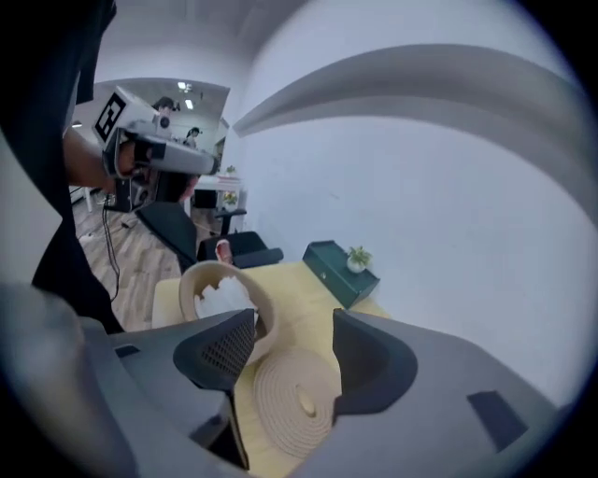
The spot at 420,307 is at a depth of 32 cm.
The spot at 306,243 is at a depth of 72 cm.
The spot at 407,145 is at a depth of 32 cm.
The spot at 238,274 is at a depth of 28 cm.
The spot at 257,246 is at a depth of 100 cm.
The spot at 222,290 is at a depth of 26 cm.
